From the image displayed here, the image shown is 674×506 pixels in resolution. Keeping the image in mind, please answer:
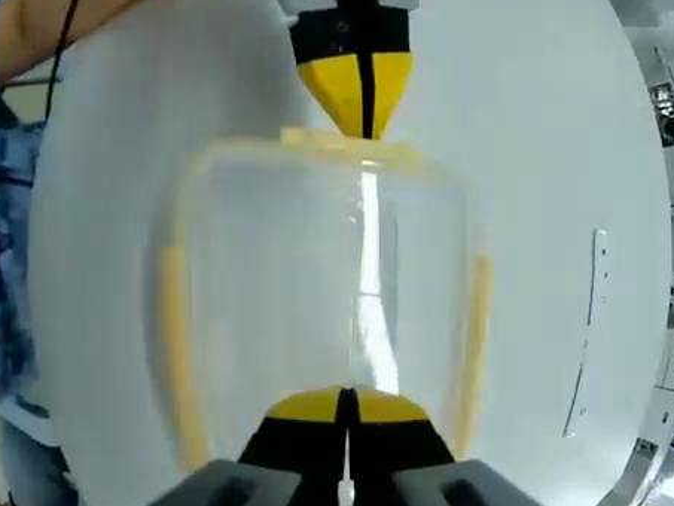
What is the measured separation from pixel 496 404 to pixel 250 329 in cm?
23.7

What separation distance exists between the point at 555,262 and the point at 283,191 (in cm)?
27.9

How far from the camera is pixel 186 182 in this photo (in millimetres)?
172

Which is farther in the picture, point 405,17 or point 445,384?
point 445,384

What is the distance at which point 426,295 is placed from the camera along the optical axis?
8.70 inches

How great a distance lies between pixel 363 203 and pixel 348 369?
0.371ft

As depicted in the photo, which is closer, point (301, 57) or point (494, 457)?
point (301, 57)

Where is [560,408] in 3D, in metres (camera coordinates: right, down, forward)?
(0.284, 0.201, 0.289)

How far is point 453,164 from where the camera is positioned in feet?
0.75

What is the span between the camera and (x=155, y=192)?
0.17m

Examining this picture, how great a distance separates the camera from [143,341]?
0.16 m

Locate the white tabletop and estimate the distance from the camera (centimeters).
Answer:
(536,112), 26.7 centimeters

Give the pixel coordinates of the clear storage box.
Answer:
(322,290)

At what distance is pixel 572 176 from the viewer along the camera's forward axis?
286mm

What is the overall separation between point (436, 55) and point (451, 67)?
0.02 metres

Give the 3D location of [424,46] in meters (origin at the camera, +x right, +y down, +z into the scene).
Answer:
(0.076, -0.181, 0.224)

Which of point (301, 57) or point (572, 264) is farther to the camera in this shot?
point (572, 264)

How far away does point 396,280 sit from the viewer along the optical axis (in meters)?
0.21

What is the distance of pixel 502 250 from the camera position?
0.803 ft
